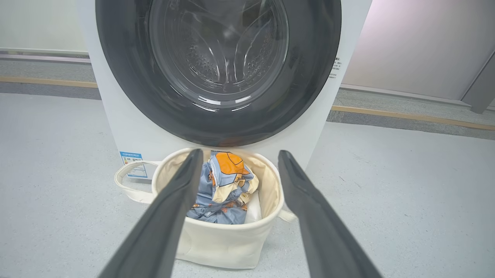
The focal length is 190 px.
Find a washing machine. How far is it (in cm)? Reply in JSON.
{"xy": [219, 70], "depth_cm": 49.4}
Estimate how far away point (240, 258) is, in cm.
44.8
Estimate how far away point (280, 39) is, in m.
0.415
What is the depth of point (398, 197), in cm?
79.4
